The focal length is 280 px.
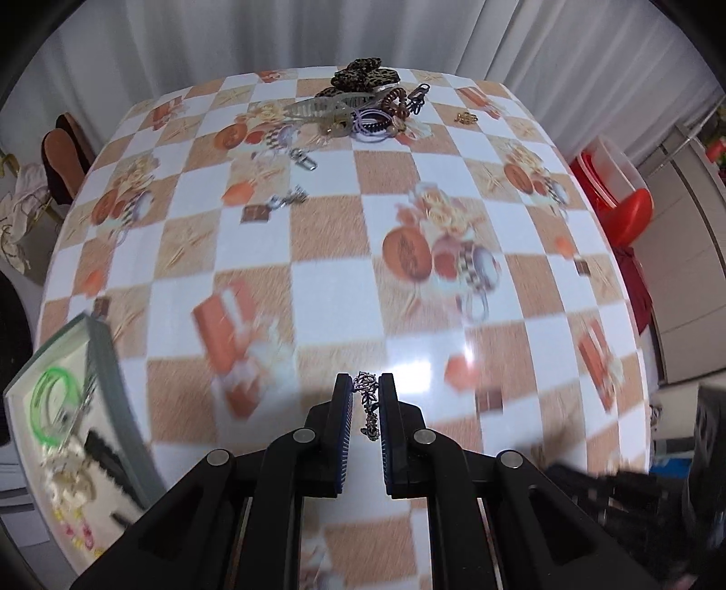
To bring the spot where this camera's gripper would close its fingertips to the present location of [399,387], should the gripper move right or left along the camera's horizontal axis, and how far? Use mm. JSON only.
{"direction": "right", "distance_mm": 24}

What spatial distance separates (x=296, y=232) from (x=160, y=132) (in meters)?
0.287

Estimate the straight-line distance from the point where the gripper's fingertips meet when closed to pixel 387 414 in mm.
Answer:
41

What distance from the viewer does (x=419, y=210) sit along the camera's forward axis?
0.241 metres

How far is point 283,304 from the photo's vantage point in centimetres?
19.8

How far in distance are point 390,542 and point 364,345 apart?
0.498 feet

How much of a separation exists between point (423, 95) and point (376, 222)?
0.844 ft

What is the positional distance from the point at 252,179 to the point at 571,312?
344 millimetres

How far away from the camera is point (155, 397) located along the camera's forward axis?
0.526ft

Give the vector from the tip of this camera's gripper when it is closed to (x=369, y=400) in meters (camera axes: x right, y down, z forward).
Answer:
(0.002, 0.007, -0.006)

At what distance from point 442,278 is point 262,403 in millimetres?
166

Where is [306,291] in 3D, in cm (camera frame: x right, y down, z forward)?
(-4.4, -1.4, 20.3)

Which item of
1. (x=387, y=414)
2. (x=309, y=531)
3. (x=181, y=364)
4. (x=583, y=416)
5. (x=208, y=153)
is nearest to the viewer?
(x=387, y=414)

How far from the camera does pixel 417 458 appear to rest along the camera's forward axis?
0.239 feet

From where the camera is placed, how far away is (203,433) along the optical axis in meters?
0.160

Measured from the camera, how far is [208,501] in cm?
4.9

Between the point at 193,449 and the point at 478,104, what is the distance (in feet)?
1.832

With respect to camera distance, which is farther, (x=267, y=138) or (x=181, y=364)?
(x=267, y=138)

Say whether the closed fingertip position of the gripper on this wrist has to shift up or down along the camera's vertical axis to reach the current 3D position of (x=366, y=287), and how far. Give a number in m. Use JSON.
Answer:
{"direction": "up", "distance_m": 0.052}

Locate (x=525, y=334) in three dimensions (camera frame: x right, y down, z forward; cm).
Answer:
(13.9, 2.1, 21.5)

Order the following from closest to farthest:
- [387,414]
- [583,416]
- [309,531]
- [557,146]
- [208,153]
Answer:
[387,414], [309,531], [583,416], [208,153], [557,146]

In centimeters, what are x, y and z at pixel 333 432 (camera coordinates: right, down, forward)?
(-1.0, 3.9, 8.2)

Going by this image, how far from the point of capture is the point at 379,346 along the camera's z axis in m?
0.197

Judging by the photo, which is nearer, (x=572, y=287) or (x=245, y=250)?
(x=245, y=250)

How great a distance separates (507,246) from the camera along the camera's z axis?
0.794 feet

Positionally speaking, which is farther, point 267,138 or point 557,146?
point 557,146

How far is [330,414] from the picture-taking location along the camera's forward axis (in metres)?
0.091
